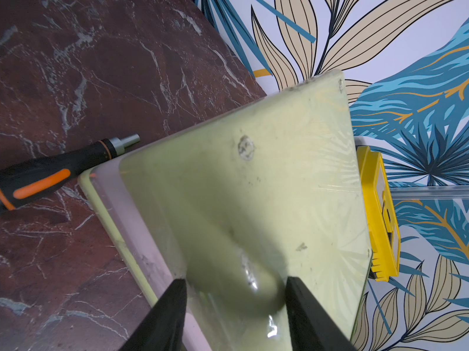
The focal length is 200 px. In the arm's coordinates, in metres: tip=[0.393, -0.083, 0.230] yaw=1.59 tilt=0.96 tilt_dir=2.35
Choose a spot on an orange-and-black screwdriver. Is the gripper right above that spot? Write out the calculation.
Orange-and-black screwdriver: at (9, 193)
Where the gripper would land: (235, 285)
Offset right in the picture ≈ -0.084 m
Offset up in the picture ≈ 0.046 m
Picture right, in the arm's axes = (cos(yaw), sin(yaw)) = (cos(1.59), sin(1.59)) = (-0.019, 1.000)
Picture up, in the arm's axes = (-sin(yaw), cos(yaw)) = (-1.000, -0.019)
Move = offset right × picture right + offset up × picture up = -0.084 × (-0.019, 1.000) + 0.046 × (-1.000, -0.019) = (-0.044, -0.085) m
Goal = tip + move = (0.393, -0.083) + (-0.044, -0.085) = (0.349, -0.168) m
Length of the move = √((-0.044)² + (-0.085)²) = 0.096 m
Lined up (within 0.02 m)? 0.096 ≥ 0.02, so no
